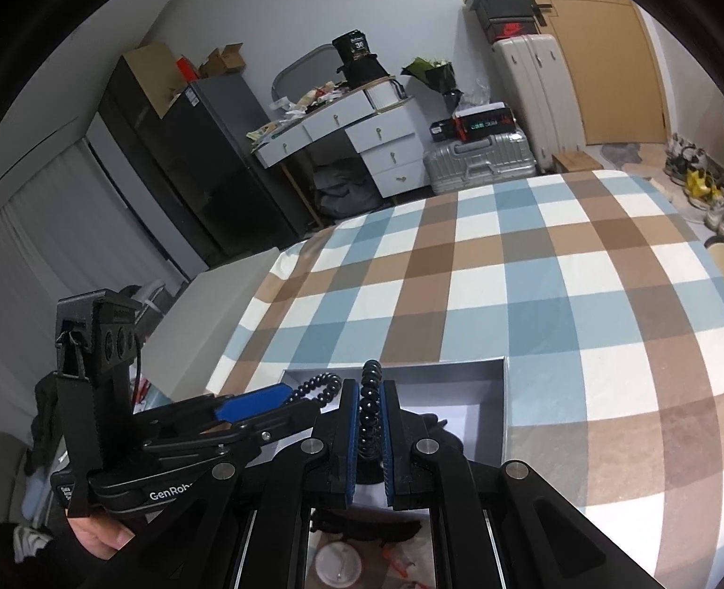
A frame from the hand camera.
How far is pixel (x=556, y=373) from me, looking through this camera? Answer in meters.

approximately 0.185 m

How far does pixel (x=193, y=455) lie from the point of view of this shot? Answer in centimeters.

approximately 10.4 cm

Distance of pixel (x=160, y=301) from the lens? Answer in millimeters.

approximately 1443 mm

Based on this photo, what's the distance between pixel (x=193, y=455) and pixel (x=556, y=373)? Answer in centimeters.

approximately 24.7 cm

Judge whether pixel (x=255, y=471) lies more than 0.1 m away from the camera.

nope

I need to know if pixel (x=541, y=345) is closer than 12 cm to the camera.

nope

